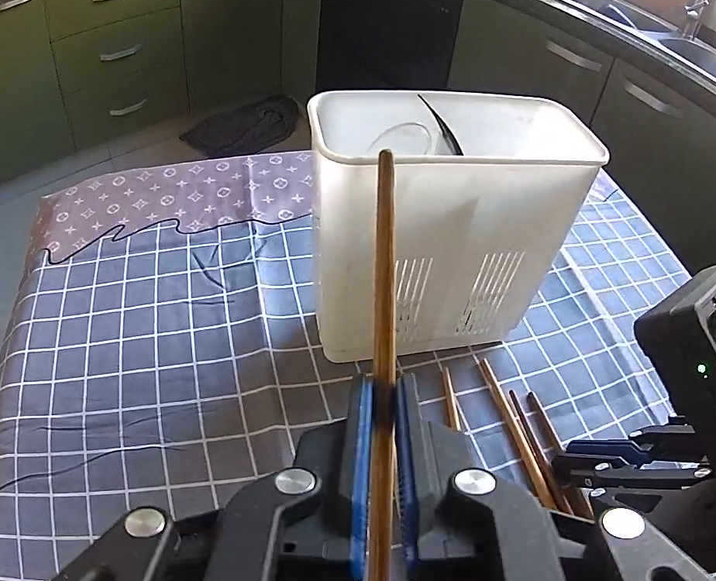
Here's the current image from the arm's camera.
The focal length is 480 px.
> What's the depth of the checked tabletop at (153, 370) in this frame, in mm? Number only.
288
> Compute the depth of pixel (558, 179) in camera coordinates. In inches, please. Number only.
8.1
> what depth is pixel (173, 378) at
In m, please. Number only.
0.287
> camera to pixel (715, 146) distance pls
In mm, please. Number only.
615
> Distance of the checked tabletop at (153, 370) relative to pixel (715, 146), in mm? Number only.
859
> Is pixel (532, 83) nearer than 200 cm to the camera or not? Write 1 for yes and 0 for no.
1
